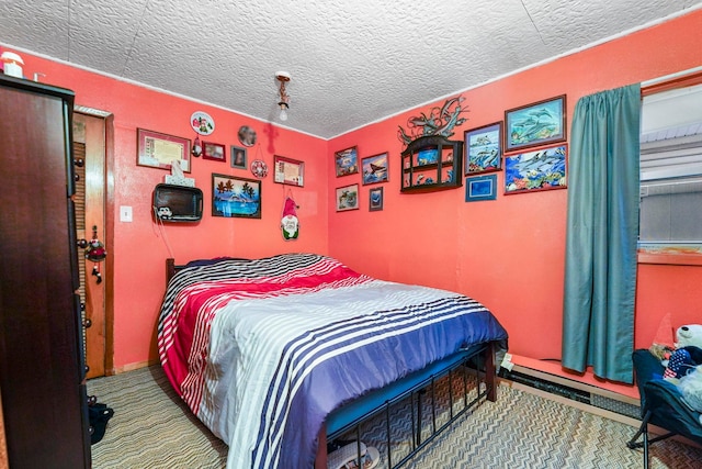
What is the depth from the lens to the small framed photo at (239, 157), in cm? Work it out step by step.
Edges: (238, 146), (238, 168)
Physical size across the view: about 22.8 cm
Size in the image = 168 - 146 = 22 px
Focal length: about 290 px
Distance = focal length * physical size / size in the image = 290 * 22.8 / 22 = 300.5 cm
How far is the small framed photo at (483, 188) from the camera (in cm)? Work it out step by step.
Edges: (465, 188), (496, 188)
Physical size across the view: about 26.1 cm
Size in the image = 496 - 465 = 31 px
Distance = focal length * physical size / size in the image = 290 * 26.1 / 31 = 244.2 cm
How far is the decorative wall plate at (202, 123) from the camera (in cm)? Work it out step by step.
Edges: (190, 123), (215, 123)
Physical size across the view: about 23.6 cm
Size in the image = 215 - 190 = 25 px
Distance = focal length * physical size / size in the image = 290 * 23.6 / 25 = 273.8 cm
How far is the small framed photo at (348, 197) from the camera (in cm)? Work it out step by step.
Edges: (347, 185), (347, 210)
Physical size across the view: about 29.8 cm
Size in the image = 210 - 185 = 25 px
Distance = focal length * physical size / size in the image = 290 * 29.8 / 25 = 345.7 cm
